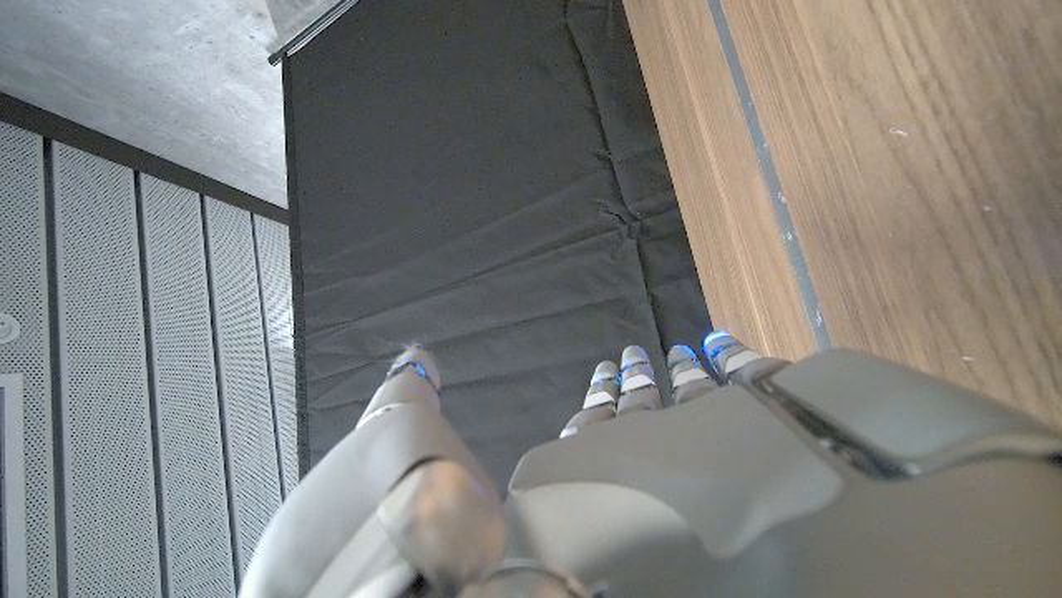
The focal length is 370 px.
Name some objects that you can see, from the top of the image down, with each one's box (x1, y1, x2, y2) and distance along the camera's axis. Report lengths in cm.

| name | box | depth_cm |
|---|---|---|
| brown wooden panel | [624, 0, 815, 359] | 32.5 |
| black fabric curtain | [285, 0, 710, 490] | 72.6 |

